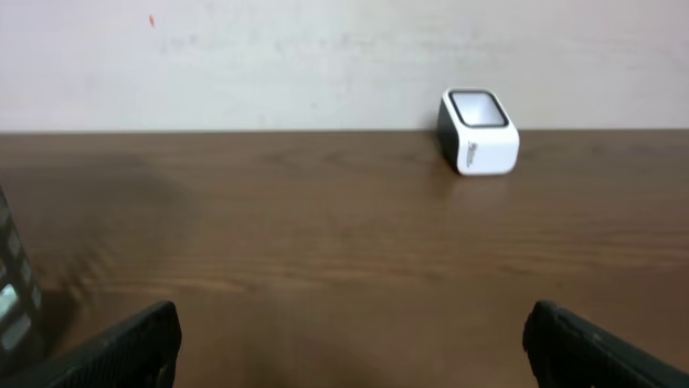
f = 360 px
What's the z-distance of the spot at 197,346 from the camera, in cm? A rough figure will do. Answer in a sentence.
Seen from the camera, the spot at 197,346 lies at a depth of 27 centimetres.

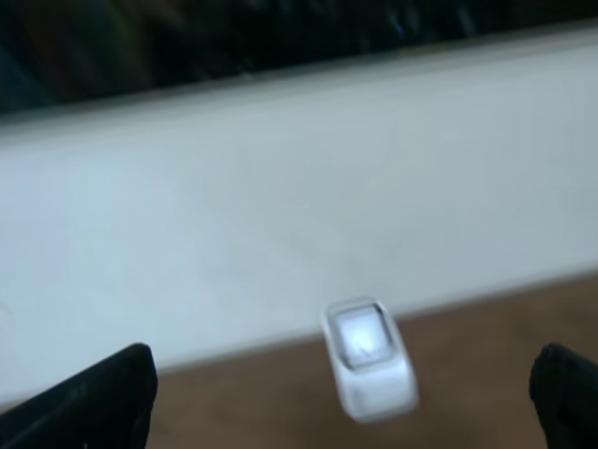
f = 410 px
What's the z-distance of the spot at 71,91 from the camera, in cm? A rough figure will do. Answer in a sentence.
Seen from the camera, the spot at 71,91 lies at a depth of 48 centimetres.

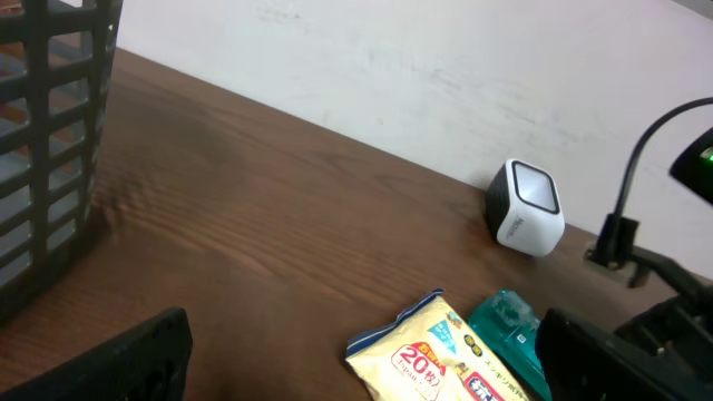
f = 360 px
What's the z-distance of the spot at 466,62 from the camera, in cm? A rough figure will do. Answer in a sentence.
Seen from the camera, the spot at 466,62 lies at a depth of 54 centimetres.

